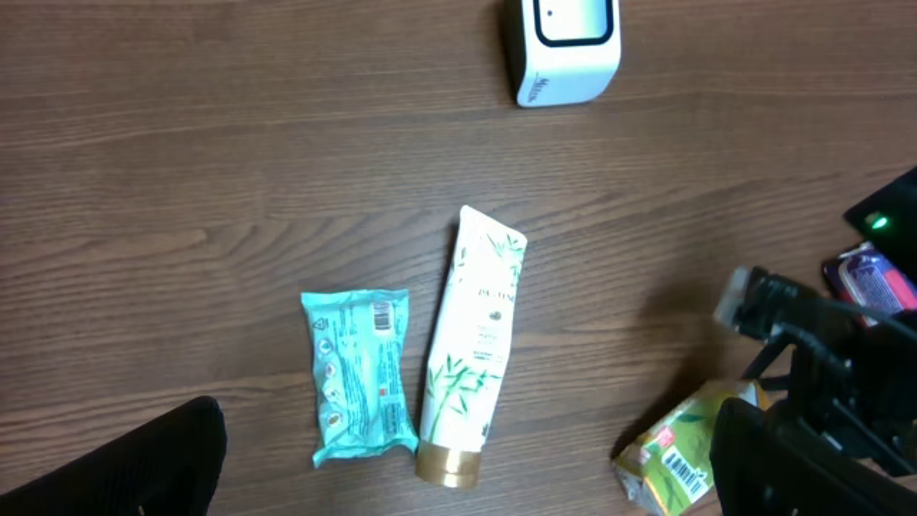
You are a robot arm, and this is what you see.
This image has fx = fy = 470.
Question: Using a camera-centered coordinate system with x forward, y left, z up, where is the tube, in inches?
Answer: (14.3, -0.4, -2.3)

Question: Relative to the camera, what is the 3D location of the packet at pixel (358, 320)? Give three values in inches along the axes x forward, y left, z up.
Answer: (14.4, 3.2, -1.9)

